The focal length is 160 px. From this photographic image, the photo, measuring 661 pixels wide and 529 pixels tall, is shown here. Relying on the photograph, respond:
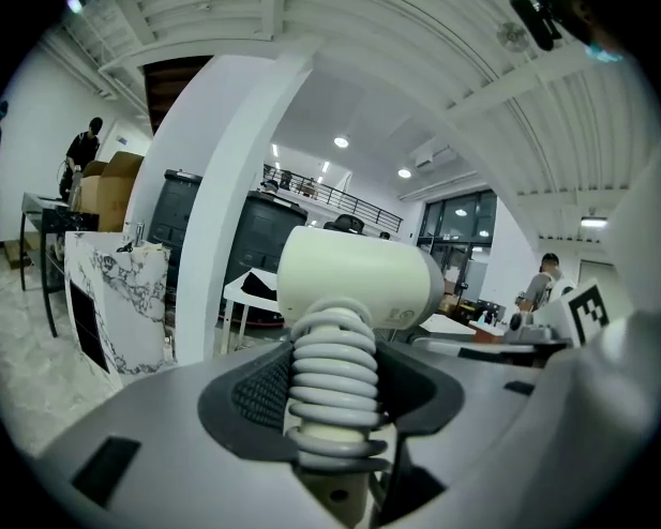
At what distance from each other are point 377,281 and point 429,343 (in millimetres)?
78

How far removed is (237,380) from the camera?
46 millimetres

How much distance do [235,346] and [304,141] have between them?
668.0 cm

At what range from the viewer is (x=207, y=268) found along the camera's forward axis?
31.36 inches

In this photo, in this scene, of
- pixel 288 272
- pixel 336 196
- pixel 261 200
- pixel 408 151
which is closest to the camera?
pixel 288 272

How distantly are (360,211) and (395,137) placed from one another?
9.864ft

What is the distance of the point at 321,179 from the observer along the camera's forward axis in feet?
19.70

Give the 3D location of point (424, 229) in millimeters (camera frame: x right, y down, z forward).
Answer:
(3946, -1461, 6121)

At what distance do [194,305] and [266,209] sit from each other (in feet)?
2.67

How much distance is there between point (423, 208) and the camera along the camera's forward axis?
6.07m

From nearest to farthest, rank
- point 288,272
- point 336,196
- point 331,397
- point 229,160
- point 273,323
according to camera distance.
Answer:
point 331,397 < point 288,272 < point 229,160 < point 273,323 < point 336,196

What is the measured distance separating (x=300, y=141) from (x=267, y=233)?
6012 millimetres

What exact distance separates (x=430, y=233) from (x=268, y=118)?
6.65 meters

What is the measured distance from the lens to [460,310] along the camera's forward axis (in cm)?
333.3

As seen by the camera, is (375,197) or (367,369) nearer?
(367,369)

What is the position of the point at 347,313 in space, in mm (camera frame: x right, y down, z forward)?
(10, 29, 94)

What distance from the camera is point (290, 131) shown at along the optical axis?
473.3 cm

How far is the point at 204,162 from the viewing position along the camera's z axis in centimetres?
109.5

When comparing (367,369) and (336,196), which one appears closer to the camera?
(367,369)

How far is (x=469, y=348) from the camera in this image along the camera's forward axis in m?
0.09

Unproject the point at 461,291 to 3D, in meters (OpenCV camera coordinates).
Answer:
(3.395, 0.719, 3.497)

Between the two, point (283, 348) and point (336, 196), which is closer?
point (283, 348)

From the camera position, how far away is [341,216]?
5.073 feet
